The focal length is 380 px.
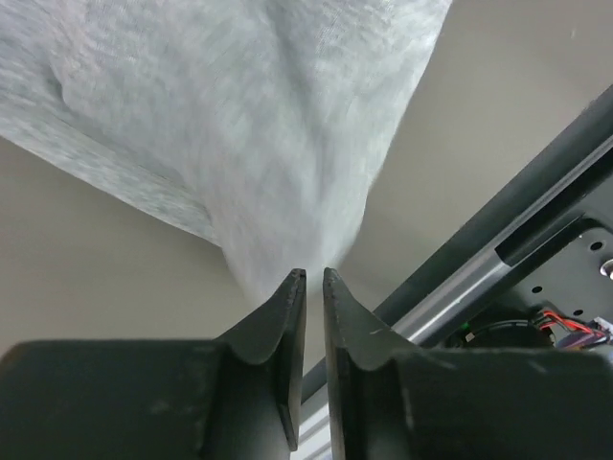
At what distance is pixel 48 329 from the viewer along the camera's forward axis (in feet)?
0.855

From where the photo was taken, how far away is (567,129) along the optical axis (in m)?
0.182

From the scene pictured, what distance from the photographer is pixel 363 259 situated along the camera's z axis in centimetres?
22.6

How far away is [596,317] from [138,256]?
0.973ft

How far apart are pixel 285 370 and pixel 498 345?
20.3 cm

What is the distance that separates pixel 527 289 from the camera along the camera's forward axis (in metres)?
0.231

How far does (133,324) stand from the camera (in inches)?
10.17

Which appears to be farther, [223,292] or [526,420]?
[223,292]

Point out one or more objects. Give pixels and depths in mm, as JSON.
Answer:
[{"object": "grey cloth", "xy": [238, 115], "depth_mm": 160}]

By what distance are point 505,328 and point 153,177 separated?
225 mm

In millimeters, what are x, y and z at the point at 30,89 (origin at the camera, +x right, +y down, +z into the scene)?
(-122, -61, 161)

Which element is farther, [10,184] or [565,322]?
[565,322]

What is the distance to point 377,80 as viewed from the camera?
0.505 feet

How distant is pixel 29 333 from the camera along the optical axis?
26.3 cm

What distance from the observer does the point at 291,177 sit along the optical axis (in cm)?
16.9

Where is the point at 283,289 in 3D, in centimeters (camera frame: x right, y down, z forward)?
(-0.9, 1.9, 11.9)

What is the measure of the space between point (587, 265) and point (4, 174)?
12.76 inches

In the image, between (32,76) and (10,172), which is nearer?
(32,76)
